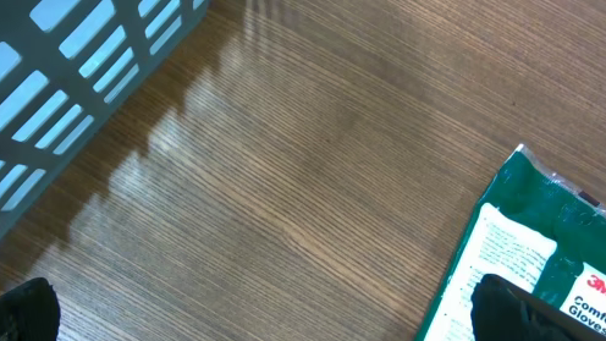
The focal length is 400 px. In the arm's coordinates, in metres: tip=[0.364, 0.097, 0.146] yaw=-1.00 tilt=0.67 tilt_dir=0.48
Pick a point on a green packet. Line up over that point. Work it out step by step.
Green packet: at (546, 238)
Where the gripper would land: (246, 265)
Offset right in the picture ≈ 0.196 m
Offset up in the picture ≈ 0.018 m
Picture right, in the arm's axes = (cos(yaw), sin(yaw)) = (cos(-1.00), sin(-1.00)) = (0.540, -0.841)
Picture up, in the arm's axes = (-sin(yaw), cos(yaw)) = (0.841, 0.540)
Move = offset right × picture right + offset up × picture up = 0.196 × (0.540, -0.841) + 0.018 × (0.841, 0.540) = (0.121, -0.155) m
Target = tip + move = (0.364, 0.097) + (0.121, -0.155) = (0.485, -0.058) m
Distance to move = √(0.121² + (-0.155)²) = 0.197 m
Lined up already (within 0.02 m)? 0.197 ≥ 0.02, so no
